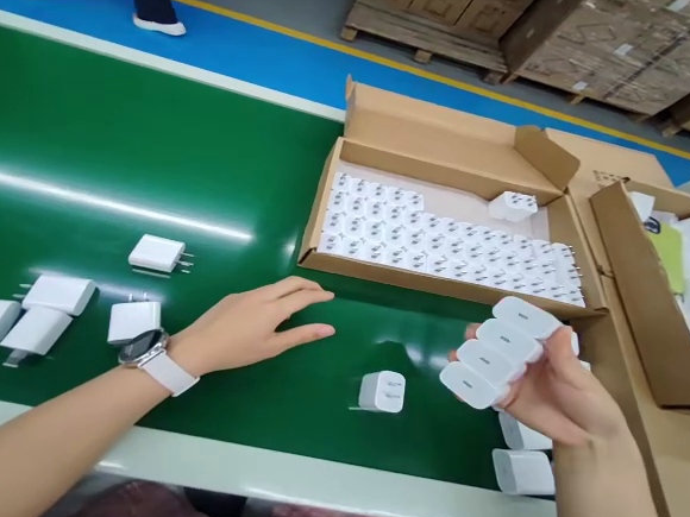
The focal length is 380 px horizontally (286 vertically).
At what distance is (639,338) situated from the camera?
0.477 metres

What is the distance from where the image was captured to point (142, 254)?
1.282 feet

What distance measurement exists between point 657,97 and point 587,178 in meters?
2.934

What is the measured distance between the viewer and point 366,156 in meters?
0.541

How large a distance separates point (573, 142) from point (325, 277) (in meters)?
0.585

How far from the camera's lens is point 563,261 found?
54.8cm

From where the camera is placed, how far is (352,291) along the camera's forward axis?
18.55 inches

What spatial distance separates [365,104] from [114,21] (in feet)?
6.595

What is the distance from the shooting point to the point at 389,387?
378 millimetres

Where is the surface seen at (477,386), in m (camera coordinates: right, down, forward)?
(0.101, 0.128, 0.318)

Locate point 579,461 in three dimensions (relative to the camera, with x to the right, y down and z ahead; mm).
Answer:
(175, 198, 325)

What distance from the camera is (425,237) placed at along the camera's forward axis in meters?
0.490

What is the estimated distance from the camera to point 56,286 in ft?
1.145

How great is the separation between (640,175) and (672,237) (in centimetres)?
19.2

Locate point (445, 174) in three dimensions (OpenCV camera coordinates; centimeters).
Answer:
(15.9, -17.8, 59.1)

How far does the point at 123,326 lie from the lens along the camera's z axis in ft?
1.170
